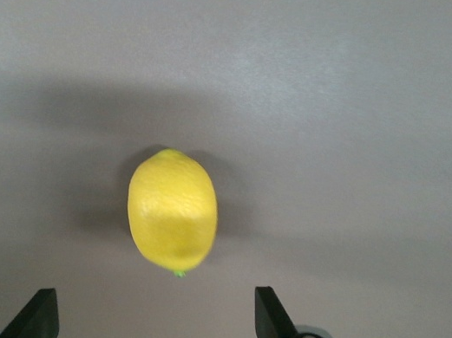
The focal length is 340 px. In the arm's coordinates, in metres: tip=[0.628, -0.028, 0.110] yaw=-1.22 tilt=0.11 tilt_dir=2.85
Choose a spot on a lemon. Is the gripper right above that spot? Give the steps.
Lemon: pixel (172, 206)
Spot straight below the gripper: (167, 243)
Gap right in the picture ≈ 0.004 m
Gap up in the picture ≈ 0.024 m
Picture right, in the arm's axes = (cos(yaw), sin(yaw)) = (cos(-1.22), sin(-1.22)) = (0.344, -0.939)
Picture up, in the arm's axes = (-sin(yaw), cos(yaw)) = (0.939, 0.344)
Move = gap right × picture right + gap up × picture up = 0.004 × (0.344, -0.939) + 0.024 × (0.939, 0.344) = (0.024, 0.004) m
Target = tip + move = (0.628, -0.028) + (0.024, 0.004) = (0.652, -0.024) m
Distance to move = √(0.024² + 0.004²) = 0.024 m
Lined up (within 0.02 m)? 0.024 ≥ 0.02, so no
